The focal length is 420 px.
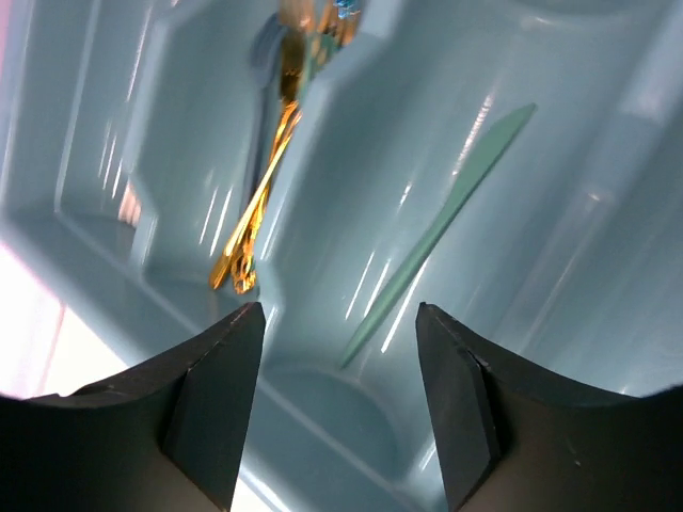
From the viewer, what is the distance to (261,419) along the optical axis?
0.228m

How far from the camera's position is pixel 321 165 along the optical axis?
0.672ft

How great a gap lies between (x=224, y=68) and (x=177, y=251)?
13.2 centimetres

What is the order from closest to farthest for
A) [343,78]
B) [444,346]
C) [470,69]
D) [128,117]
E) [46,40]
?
[444,346], [343,78], [470,69], [46,40], [128,117]

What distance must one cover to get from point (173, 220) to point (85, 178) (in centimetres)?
12.1

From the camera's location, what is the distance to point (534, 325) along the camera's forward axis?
0.501ft

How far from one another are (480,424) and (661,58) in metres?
0.148

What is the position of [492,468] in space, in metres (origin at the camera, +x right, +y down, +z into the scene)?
(0.027, 0.038, 0.073)

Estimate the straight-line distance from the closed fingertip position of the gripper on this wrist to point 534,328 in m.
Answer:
0.072

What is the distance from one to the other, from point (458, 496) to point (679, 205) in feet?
0.535

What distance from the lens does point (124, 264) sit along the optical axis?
0.310m

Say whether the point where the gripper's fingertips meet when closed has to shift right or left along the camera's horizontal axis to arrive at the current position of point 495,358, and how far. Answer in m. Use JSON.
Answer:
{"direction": "right", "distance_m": 0.034}

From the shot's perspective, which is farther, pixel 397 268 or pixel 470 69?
pixel 397 268

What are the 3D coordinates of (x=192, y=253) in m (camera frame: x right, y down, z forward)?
(-0.109, -0.001, 0.316)

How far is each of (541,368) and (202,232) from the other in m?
0.272

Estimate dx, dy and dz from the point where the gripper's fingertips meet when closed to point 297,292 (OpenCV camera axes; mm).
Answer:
(-23, 1, 91)

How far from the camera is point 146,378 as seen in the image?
81 mm

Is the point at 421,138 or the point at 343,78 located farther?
the point at 421,138

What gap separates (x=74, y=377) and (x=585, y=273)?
0.505 m

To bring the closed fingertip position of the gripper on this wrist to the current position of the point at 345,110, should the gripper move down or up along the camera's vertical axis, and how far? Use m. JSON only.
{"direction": "up", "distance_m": 0.088}

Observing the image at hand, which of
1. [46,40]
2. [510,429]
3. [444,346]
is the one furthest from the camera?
[46,40]

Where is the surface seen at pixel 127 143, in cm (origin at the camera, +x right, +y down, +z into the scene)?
(-13.2, -7.0, 26.3)

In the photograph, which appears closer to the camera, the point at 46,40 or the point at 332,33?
the point at 332,33

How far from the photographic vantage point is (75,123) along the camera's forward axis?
1.106 feet

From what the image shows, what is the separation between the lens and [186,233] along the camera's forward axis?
30.9 centimetres

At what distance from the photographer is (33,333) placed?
49.1cm

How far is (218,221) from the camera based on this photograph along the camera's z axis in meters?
0.312
